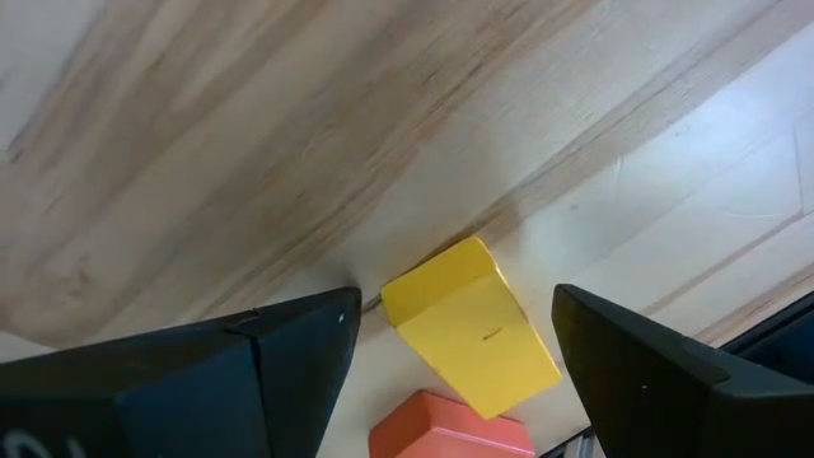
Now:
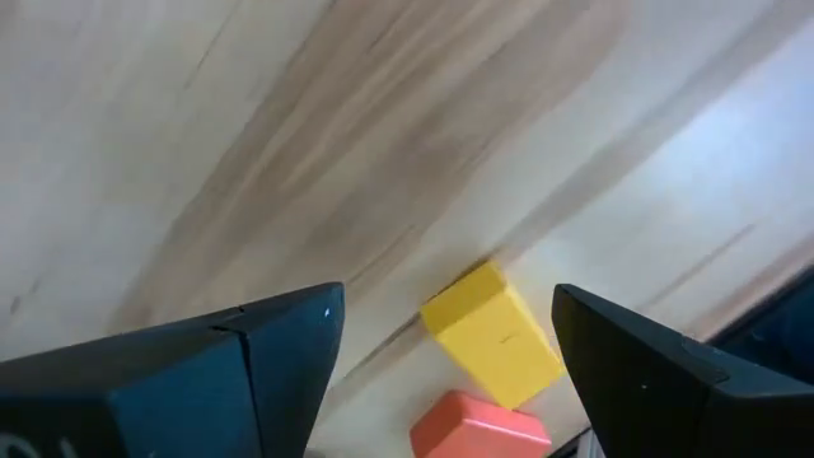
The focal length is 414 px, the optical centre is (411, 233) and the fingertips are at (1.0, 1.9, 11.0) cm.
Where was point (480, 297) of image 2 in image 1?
[459, 282]
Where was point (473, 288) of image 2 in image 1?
[451, 268]
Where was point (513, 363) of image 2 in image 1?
[497, 366]
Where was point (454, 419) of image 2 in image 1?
[421, 427]
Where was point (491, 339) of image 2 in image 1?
[472, 334]
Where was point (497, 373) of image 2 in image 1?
[477, 378]
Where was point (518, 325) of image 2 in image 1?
[507, 317]
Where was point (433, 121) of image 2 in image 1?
[397, 26]
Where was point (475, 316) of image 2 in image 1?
[450, 304]
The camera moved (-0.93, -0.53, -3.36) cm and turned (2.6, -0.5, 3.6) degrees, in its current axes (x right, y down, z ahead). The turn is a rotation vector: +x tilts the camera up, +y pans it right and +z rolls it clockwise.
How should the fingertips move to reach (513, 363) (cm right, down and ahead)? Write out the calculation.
In image 1: (497, 366)
Lens distortion: small
Without the rotation = (497, 366) rotated by (-2.6, 0.5, -3.6) degrees = (511, 381)
Shift in y = 381 − 363 = 18 px
Pixels from centre = 381 − 233 = 148 px
Depth = (focal length × move down − pixels from centre × move ahead) ÷ shift = (414 × (-0.53) − 148 × (-3.36)) ÷ 18 = (-219.42 − (-497.28)) ÷ 18 = 277.86 ÷ 18 = 15.4 cm
Right of the camera = (x − centre x) × depth ÷ focal length = (513 − 411) × 15.4 ÷ 414 = 3.8 cm
Down from the camera = (y − centre y) × depth ÷ focal length = (363 − 233) × 15.4 ÷ 414 = 4.8 cm
Offset = (right, down, depth) − fingertips = (3.8, 4.8, 15.4) − (1.0, 1.9, 11.0) = (2.8, 2.9, 4.4) cm
Would the fingertips close on that exact spot? no
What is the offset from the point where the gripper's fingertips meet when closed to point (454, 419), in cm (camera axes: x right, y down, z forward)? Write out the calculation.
In image 1: (421, 427)
Lens distortion: small
Without the rotation = (421, 427) rotated by (-2.6, 0.5, -3.6) degrees = (438, 449)
Shift in y = 449 − 419 = 30 px
Pixels from centre = 449 − 233 = 216 px
Depth = (focal length × move down − pixels from centre × move ahead) ÷ shift = (414 × (-0.53) − 216 × (-3.36)) ÷ 30 = (-219.42 − (-725.76)) ÷ 30 = 506.34 ÷ 30 = 16.9 cm
Right of the camera = (x − centre x) × depth ÷ focal length = (454 − 411) × 16.9 ÷ 414 = 1.8 cm
Down from the camera = (y − centre y) × depth ÷ focal length = (419 − 233) × 16.9 ÷ 414 = 7.6 cm
Offset = (right, down, depth) − fingertips = (1.8, 7.6, 16.9) − (1.0, 1.9, 11.0) = (0.8, 5.7, 5.9) cm
Would the fingertips close on that exact spot? no
